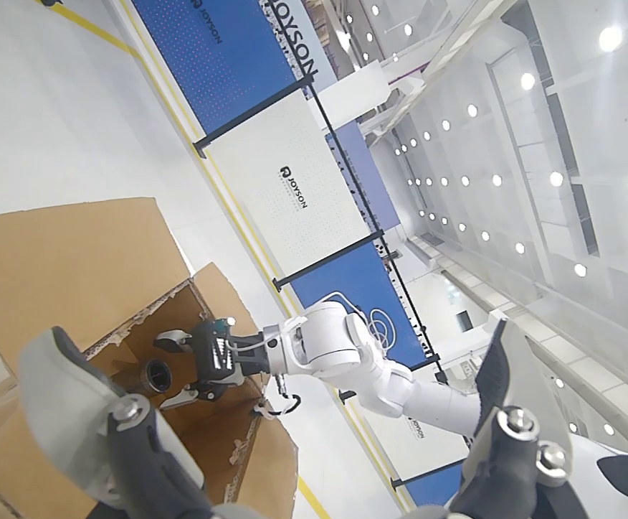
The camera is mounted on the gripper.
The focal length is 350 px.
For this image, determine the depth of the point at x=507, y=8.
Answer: 5.201 m
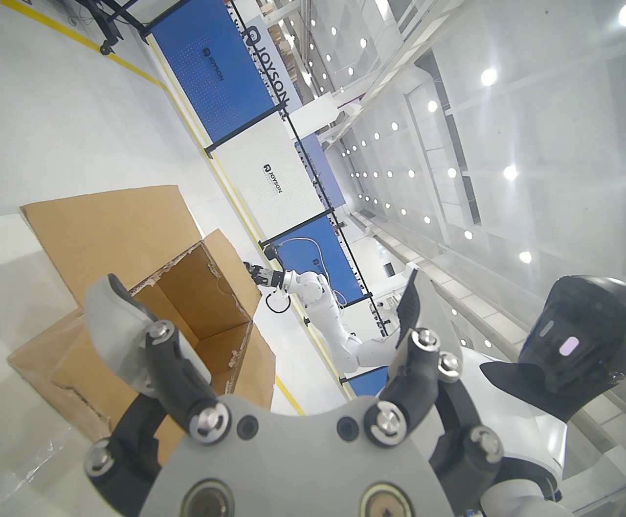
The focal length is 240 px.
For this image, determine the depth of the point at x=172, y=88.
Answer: 2.632 m
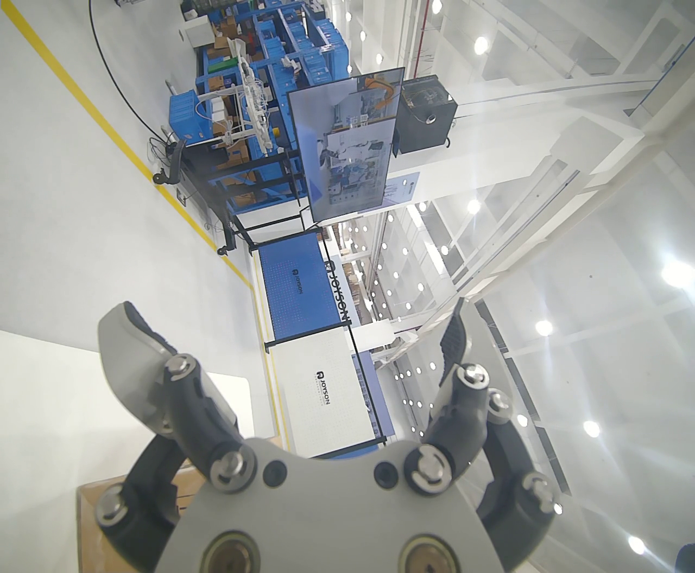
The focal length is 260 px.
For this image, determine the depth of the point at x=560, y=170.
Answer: 3.835 m
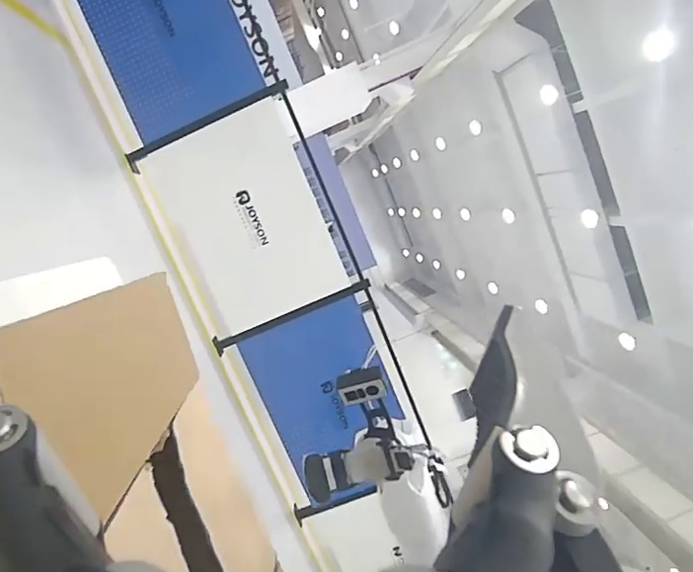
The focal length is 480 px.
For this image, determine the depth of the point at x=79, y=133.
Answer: 2.336 m
